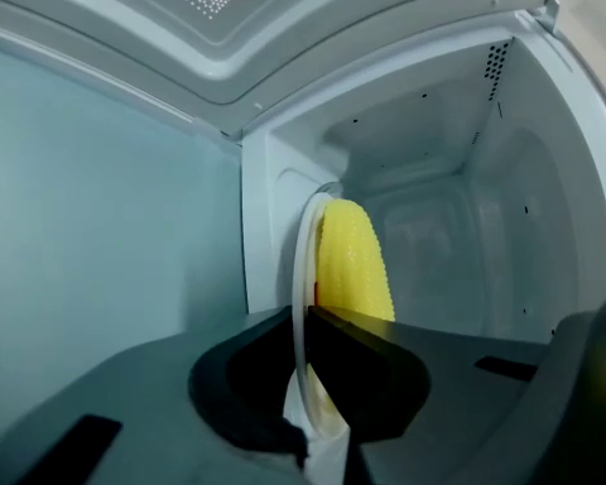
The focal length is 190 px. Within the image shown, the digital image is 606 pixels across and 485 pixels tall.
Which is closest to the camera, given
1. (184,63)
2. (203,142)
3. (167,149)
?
(184,63)

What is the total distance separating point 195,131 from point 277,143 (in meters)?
0.07

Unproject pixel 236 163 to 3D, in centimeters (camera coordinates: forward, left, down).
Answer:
(15.0, 5.7, -6.7)

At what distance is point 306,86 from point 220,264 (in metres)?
0.14

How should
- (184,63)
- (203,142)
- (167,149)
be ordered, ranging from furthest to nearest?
(203,142) → (167,149) → (184,63)

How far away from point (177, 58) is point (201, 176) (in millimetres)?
79

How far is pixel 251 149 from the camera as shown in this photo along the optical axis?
135mm

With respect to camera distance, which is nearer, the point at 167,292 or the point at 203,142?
the point at 167,292

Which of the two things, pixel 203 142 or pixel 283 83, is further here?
pixel 203 142

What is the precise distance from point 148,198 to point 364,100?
0.501 feet

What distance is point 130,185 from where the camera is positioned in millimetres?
83

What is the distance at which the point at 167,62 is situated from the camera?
6.9 centimetres

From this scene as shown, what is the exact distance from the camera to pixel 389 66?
0.261 ft

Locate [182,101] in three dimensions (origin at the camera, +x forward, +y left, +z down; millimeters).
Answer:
(99, 86, -96)

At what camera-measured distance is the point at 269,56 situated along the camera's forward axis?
3.13 inches

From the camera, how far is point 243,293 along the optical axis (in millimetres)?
140

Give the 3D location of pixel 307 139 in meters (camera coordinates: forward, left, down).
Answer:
(0.145, -0.004, -0.086)

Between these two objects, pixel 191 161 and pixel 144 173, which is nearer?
pixel 144 173

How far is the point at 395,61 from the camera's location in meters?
0.08

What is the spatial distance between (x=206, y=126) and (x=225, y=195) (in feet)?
0.19

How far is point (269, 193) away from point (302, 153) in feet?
0.21

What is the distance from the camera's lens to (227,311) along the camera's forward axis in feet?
0.42

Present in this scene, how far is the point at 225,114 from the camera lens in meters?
0.12
